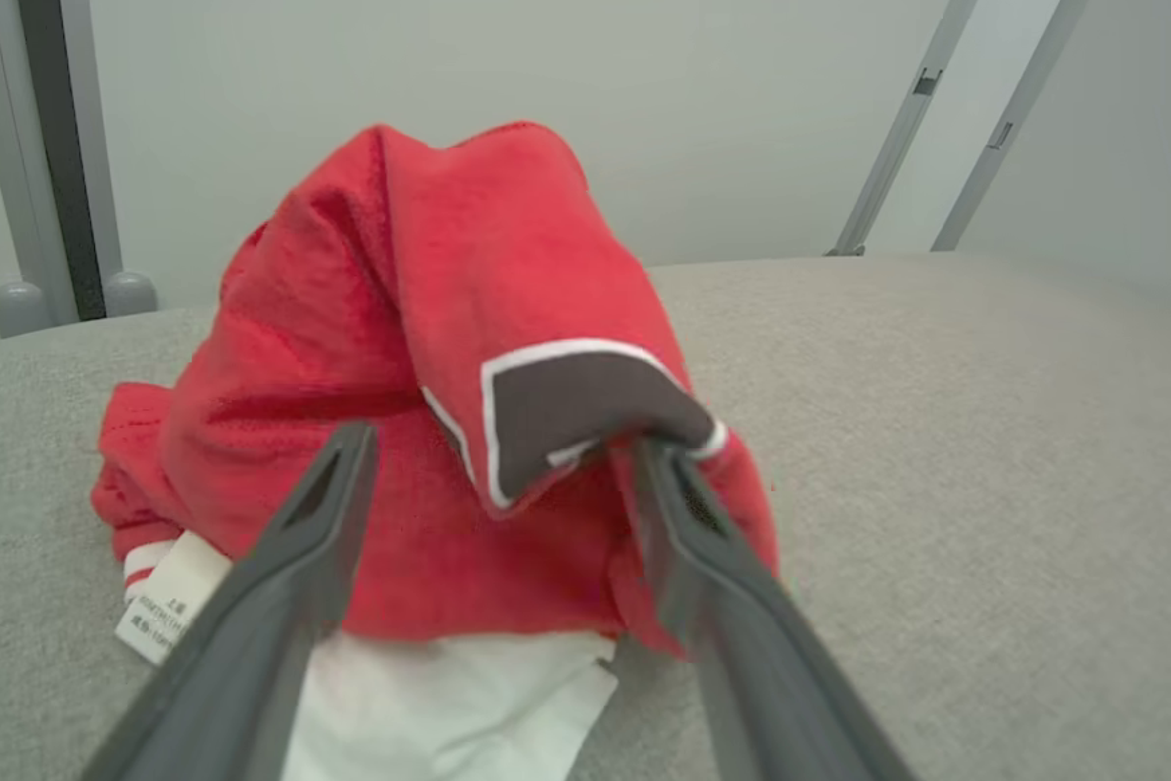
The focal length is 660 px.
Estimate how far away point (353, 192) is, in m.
0.144
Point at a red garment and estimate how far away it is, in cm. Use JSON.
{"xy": [439, 313], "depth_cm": 12.6}
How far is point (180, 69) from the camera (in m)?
0.500
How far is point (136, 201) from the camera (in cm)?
54.0
